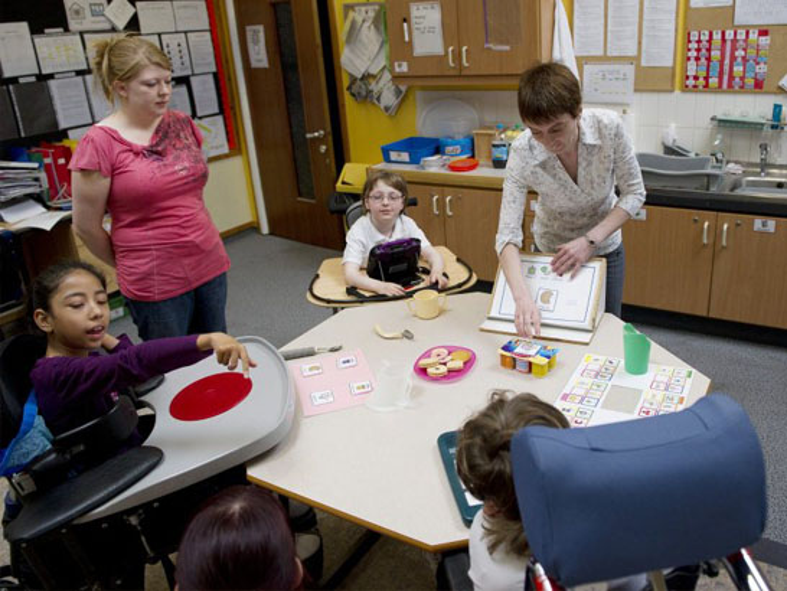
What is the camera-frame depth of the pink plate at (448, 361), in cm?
184.9
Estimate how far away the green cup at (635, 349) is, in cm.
173.3
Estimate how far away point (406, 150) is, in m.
4.195
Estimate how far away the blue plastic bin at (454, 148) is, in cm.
407.4
